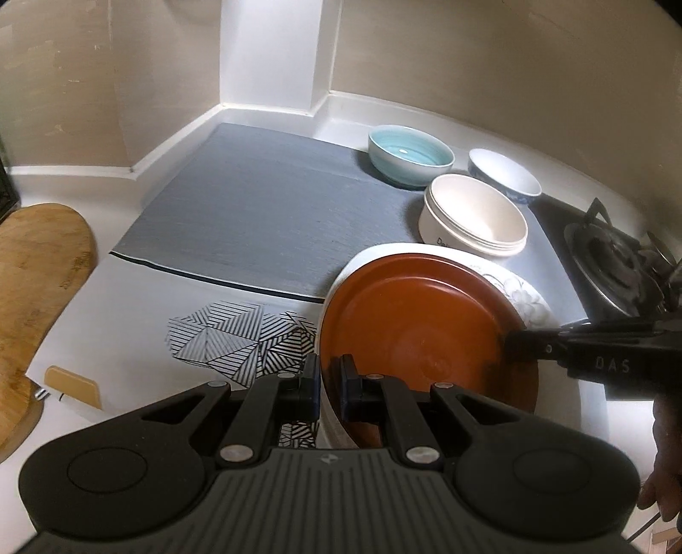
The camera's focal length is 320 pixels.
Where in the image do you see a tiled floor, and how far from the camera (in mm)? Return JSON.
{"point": null, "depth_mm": null}
Distance between the grey mat @ column 256, row 213 and pixel column 259, row 103 please
(in mm) Return JSON.
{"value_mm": 234}
